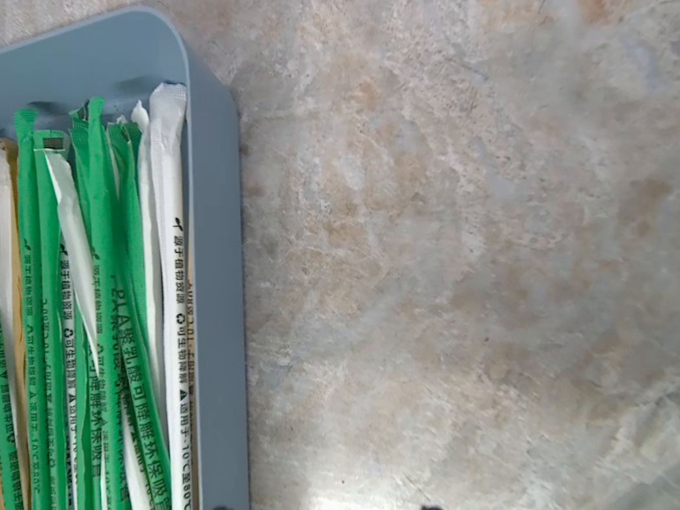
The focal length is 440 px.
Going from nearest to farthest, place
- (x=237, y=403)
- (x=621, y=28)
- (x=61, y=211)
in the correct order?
(x=621, y=28) → (x=237, y=403) → (x=61, y=211)

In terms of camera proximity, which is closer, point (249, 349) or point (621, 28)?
point (621, 28)

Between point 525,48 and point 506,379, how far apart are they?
0.105 m

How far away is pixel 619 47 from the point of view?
0.465ft

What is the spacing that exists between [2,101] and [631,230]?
10.56 inches

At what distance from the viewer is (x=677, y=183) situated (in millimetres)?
134

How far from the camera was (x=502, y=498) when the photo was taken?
0.146m

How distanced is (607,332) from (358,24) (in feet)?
0.443

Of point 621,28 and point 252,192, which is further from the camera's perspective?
point 252,192

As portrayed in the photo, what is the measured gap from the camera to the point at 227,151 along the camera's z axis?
172 millimetres

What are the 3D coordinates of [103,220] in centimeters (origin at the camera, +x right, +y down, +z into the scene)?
(-9.7, -1.3, 17.8)

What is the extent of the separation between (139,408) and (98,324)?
0.036m

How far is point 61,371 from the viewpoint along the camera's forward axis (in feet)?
0.650

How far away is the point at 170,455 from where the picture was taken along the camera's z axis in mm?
171

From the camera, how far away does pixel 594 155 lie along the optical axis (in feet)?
0.467

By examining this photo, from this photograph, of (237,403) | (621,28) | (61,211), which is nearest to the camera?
(621,28)

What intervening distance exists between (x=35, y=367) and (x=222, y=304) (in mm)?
110

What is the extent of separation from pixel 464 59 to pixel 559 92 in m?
0.034

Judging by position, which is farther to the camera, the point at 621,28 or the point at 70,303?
the point at 70,303

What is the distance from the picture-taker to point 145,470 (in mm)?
181

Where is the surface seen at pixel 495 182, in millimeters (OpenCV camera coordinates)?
(53, -23, 152)

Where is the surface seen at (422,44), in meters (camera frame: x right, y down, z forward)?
(0.029, -0.071, 0.163)

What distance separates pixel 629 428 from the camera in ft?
0.442
